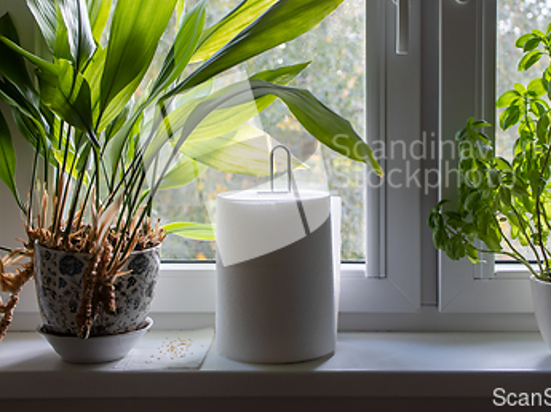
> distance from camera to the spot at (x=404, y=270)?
107.5 cm.
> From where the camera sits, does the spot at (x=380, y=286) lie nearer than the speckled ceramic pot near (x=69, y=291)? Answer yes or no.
No.
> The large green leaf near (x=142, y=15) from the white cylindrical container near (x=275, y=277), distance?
38.1 cm.
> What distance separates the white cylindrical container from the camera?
89.2 cm.
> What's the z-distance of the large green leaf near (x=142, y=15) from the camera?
84.6 cm.
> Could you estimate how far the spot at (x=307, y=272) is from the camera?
90.2 cm.
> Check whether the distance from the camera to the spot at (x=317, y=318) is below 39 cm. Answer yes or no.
No.
